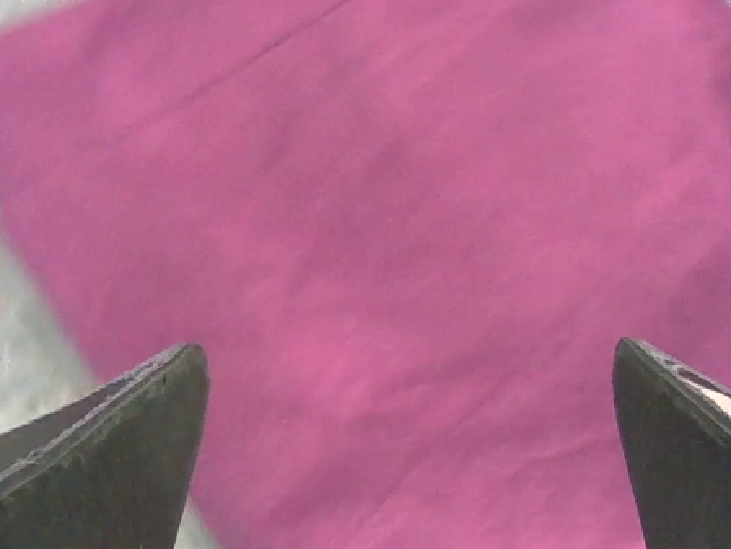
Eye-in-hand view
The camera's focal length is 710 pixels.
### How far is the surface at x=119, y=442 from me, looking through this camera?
10.7 centimetres

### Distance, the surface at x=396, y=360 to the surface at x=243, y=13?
17.3 centimetres

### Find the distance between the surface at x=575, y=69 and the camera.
34.0 centimetres

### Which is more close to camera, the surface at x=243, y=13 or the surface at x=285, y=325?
The surface at x=285, y=325

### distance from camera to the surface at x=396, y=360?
30.3 centimetres

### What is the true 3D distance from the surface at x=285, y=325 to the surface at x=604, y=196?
16.8 centimetres

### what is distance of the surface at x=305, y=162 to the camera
30.7 centimetres

